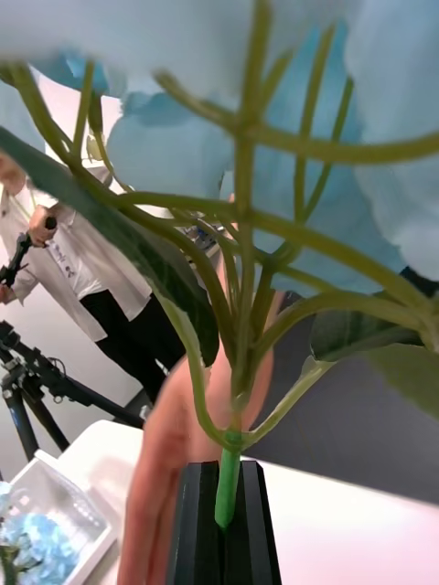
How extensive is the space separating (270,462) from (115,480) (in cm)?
97.2

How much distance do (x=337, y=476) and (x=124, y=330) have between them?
109.6 centimetres

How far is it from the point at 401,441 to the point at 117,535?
3.675ft

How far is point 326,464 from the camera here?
140.1cm

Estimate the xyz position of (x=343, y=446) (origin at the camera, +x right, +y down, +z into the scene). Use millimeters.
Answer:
(514, 612, 1428)

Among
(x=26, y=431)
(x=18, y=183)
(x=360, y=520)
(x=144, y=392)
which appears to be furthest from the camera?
(x=144, y=392)

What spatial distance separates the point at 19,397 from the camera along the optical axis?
106.7 centimetres

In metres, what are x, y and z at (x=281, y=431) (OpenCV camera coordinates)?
(0.307, 0.640, 1.659)

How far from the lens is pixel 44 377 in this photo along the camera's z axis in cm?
104.6

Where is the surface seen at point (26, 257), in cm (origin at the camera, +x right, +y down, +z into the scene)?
(-78.6, -15.2, 148.8)

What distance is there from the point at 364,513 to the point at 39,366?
910mm

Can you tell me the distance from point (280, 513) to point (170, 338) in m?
1.31

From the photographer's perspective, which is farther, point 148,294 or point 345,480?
point 148,294

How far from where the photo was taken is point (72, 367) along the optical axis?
238.6 cm

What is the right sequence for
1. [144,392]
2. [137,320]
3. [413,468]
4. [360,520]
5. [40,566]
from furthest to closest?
[144,392] > [137,320] > [413,468] > [40,566] > [360,520]

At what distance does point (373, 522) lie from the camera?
1.410 feet

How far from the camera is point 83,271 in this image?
5.090ft

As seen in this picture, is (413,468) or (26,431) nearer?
(26,431)

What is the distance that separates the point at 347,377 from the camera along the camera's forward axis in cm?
172.6

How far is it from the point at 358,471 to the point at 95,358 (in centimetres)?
180.1

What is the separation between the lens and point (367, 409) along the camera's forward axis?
1517 millimetres

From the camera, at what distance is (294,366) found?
1993mm

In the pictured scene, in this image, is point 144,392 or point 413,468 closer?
point 413,468
